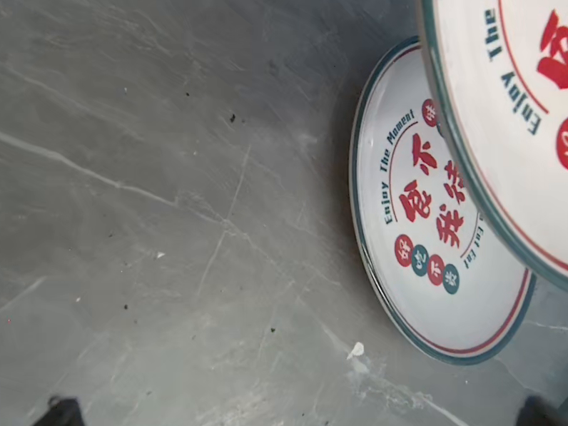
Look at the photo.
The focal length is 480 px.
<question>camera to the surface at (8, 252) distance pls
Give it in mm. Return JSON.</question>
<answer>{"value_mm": 185}</answer>
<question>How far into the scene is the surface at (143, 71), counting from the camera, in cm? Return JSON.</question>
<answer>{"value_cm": 21.7}</answer>
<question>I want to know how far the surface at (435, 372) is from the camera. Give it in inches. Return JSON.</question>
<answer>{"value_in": 12.5}</answer>
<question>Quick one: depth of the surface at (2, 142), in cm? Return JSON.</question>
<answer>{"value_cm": 18.5}</answer>
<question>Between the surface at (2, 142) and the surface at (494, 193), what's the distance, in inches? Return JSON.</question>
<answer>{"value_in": 6.9}</answer>
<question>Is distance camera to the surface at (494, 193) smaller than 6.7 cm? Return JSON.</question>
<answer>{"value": false}</answer>
